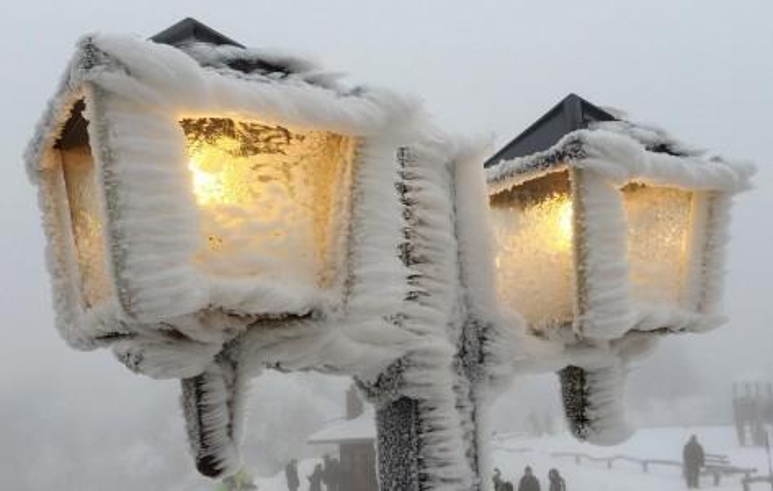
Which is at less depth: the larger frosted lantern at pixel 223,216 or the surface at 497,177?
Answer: The larger frosted lantern at pixel 223,216 is closest.
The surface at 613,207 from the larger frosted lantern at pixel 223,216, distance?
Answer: Somewhere around 0.62 m.
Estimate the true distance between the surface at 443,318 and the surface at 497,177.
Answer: I'd say 0.30 m.
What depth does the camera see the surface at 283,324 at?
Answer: Maybe 1.52 m.
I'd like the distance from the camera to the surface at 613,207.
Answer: 1.69 m, roughly.
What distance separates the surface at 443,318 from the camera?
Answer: Close to 1.75 m.
